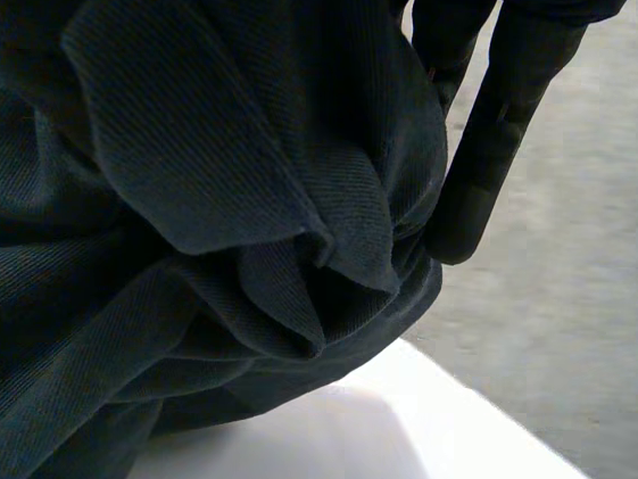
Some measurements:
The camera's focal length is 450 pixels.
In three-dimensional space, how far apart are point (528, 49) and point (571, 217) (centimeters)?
approx. 52.9 cm
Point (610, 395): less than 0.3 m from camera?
no
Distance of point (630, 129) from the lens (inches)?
approx. 22.3 in
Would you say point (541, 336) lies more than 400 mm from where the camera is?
yes
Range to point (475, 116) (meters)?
approx. 0.121 m
